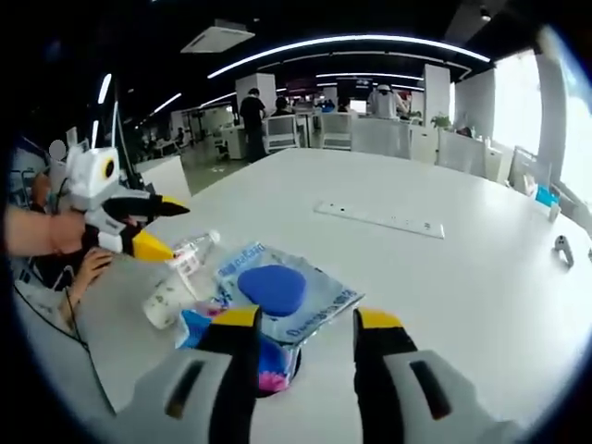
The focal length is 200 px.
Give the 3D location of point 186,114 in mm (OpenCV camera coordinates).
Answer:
(-3544, -3333, 4349)

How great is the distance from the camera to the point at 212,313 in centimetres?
20.3

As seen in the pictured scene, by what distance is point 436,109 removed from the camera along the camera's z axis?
357.7 centimetres

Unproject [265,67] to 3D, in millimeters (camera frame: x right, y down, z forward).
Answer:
(-1177, -4724, 4343)

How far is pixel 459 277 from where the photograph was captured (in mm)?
243

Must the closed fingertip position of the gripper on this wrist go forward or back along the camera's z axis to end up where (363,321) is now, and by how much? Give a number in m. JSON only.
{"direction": "back", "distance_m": 0.037}

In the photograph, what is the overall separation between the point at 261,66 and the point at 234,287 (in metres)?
6.301

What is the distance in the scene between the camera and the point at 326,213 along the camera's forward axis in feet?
1.437

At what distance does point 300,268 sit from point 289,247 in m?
0.090

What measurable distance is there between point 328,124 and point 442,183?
6.913 ft

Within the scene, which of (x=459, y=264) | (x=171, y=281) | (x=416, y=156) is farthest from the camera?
(x=416, y=156)

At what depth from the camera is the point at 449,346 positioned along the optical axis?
0.513 feet

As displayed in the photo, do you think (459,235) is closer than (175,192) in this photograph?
Yes

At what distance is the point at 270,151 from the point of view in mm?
2648

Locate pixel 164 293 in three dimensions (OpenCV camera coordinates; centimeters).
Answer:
(-18.2, 9.0, 19.3)

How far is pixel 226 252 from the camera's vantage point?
346 mm

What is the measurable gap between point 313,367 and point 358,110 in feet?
10.524

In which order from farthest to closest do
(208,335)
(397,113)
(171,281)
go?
1. (397,113)
2. (171,281)
3. (208,335)

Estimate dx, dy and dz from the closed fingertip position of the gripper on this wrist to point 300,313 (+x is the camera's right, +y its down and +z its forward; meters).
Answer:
(-0.015, 0.036, 0.059)

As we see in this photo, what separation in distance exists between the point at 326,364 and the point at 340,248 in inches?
7.99

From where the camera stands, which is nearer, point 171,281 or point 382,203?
point 171,281

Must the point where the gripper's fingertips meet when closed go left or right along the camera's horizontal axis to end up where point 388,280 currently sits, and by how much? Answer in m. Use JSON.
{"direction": "right", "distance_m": 0.115}

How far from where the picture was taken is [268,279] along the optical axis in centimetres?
24.4

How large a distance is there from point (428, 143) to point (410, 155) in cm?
167.4

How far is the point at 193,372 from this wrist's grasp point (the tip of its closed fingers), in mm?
97

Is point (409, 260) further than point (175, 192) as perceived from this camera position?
No

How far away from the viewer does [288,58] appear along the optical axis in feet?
12.963
